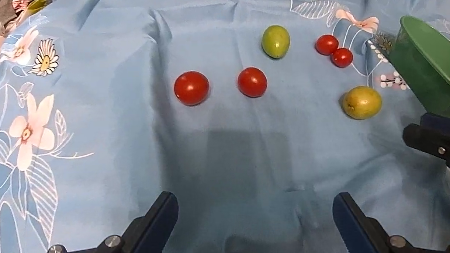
How far should the jaws open to grab the red tomato near (190, 87)? (in centimetres) Digits only. 3.1
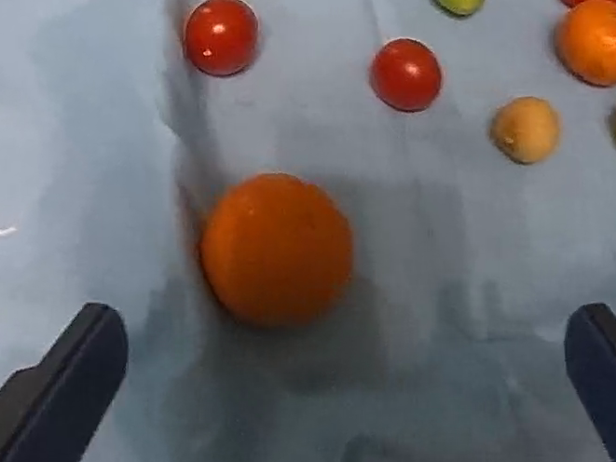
How far should the jaws open to grab the orange near (277, 243)? (in centimetres) Digits only. 4.3
